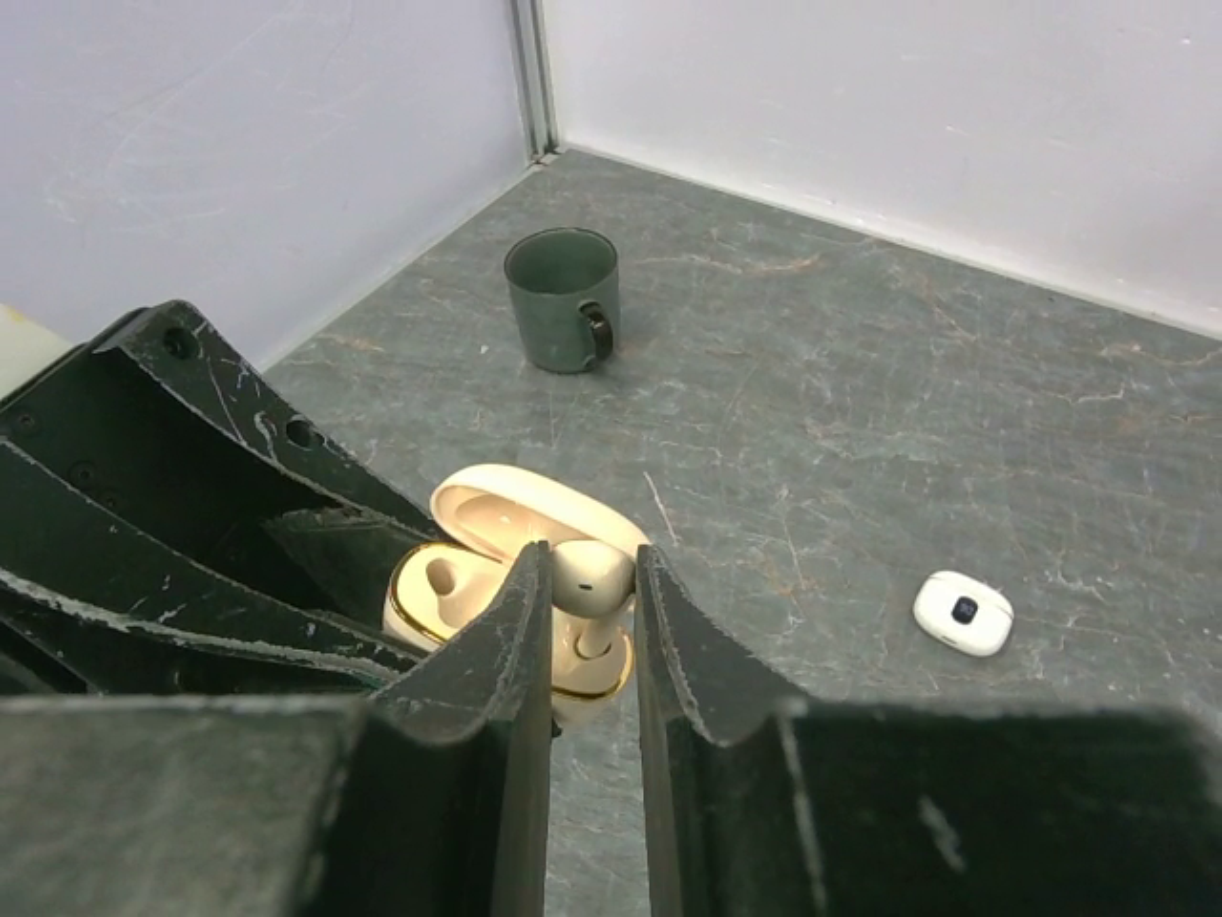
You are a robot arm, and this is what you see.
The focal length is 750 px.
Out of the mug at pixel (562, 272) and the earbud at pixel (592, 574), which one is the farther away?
The mug.
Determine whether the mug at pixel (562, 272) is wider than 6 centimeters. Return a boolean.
True
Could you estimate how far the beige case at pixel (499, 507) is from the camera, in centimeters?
16.2 centimeters.
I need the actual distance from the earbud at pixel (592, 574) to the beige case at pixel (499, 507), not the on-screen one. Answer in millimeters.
28 millimeters.
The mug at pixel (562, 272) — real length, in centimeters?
11.7 centimeters.
